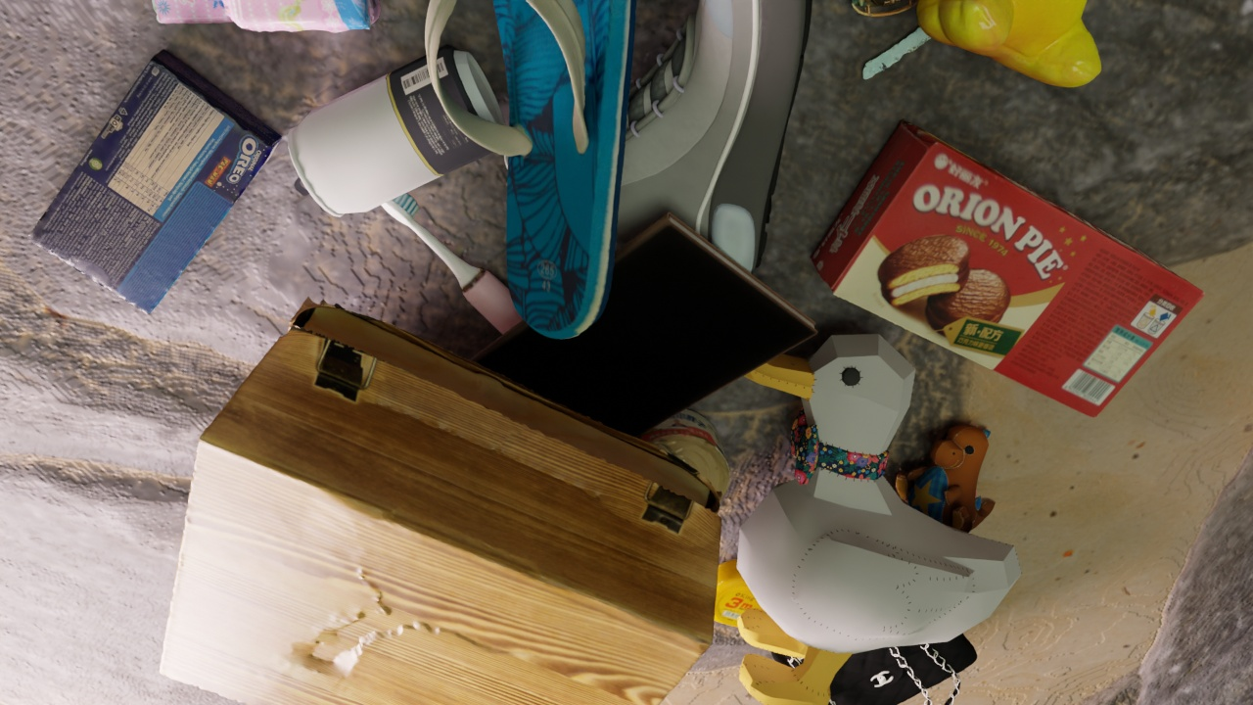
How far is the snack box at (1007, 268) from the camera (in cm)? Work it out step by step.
Edge pixels: (851, 193), (1146, 362)
Actual size: about 23.2 cm
Size in the image = sqrt((1146 - 851)^2 + (362 - 193)^2) = 340 px
Focal length: about 900 px
Depth = focal length * actual size / size in the image = 900 * 23.2 / 340 = 61.4 cm
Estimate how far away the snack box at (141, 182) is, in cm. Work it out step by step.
Edge pixels: (221, 90), (91, 277)
Actual size: about 14.0 cm
Size in the image = sqrt((221 - 91)^2 + (277 - 90)^2) = 228 px
Depth = focal length * actual size / size in the image = 900 * 14.0 / 228 = 55.3 cm
